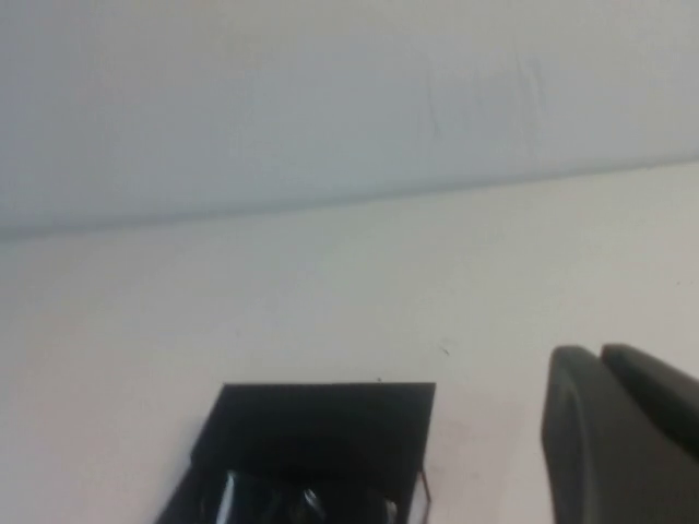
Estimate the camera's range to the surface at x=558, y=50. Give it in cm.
Roughly 64.9 cm from the viewpoint.
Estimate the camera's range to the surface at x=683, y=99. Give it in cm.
Roughly 65.8 cm from the viewpoint.
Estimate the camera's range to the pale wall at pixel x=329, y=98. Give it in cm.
Roughly 72.4 cm from the viewpoint.
